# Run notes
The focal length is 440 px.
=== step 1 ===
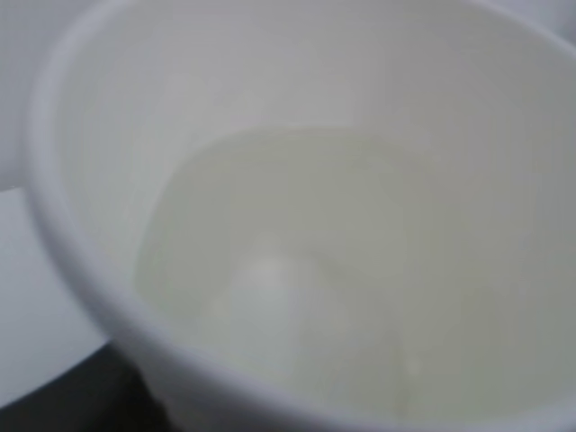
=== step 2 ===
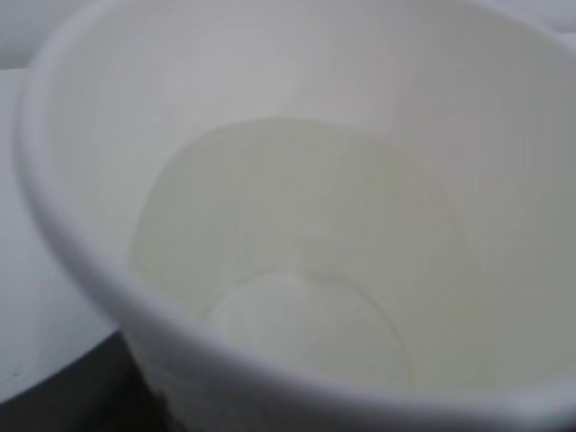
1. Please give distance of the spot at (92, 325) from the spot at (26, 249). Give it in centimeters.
Straight-line distance, the spot at (92, 325) to the spot at (26, 249): 4.6 cm.
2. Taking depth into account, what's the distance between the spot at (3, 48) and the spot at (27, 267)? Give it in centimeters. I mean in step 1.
Taking depth into account, the spot at (3, 48) and the spot at (27, 267) are 12.3 cm apart.
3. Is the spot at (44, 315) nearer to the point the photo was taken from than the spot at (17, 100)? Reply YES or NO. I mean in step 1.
YES
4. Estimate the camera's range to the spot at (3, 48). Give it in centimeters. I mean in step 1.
The camera is separated from the spot at (3, 48) by 24.7 cm.
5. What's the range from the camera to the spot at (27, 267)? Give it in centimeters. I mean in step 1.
The camera is separated from the spot at (27, 267) by 22.5 cm.
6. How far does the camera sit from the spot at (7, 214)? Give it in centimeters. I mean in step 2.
In camera coordinates, the spot at (7, 214) has a depth of 18.8 cm.
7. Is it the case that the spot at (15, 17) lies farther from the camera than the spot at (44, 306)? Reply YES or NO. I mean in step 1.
YES
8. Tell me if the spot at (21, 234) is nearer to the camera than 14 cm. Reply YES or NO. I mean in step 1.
NO
